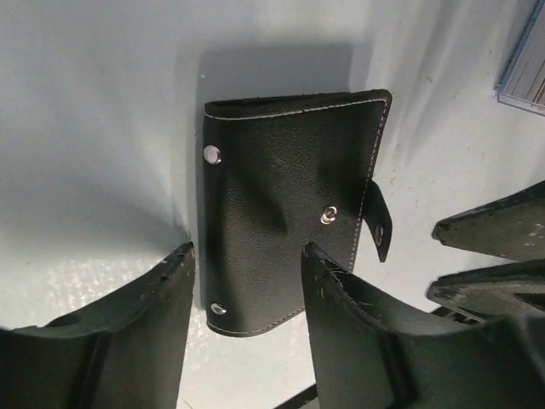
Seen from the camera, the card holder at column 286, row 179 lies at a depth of 14.0 cm.
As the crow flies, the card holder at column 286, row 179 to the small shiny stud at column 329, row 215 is 3.5 cm.
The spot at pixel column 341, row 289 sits 9.6 cm from the camera.
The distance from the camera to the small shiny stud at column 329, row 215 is 16.5 cm.
